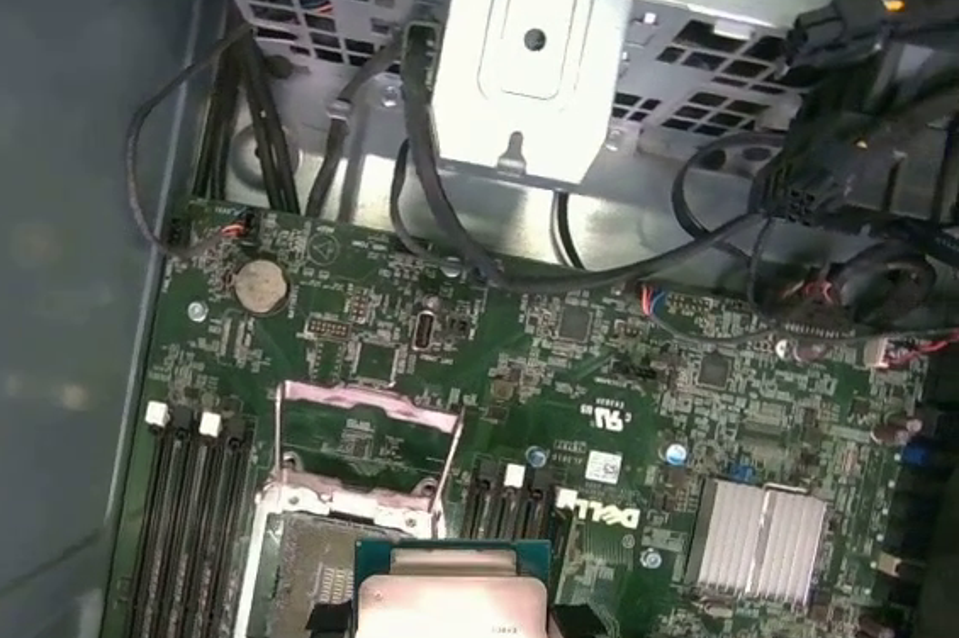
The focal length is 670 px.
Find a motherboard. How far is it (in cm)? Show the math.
Position in the image: (708, 484)
Endpoints: (133, 448), (880, 561)
Apparent size = sqrt((880 - 133)^2 + (561 - 448)^2) = 755 px
Real size ≈ 30.7 cm
Distance from the camera = focal length * real size / apparent size = 670 * 30.7 / 755 = 27.2 cm
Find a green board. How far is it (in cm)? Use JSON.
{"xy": [572, 377], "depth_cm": 26.9}
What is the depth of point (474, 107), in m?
0.182
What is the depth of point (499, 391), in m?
0.268
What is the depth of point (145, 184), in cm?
24.1
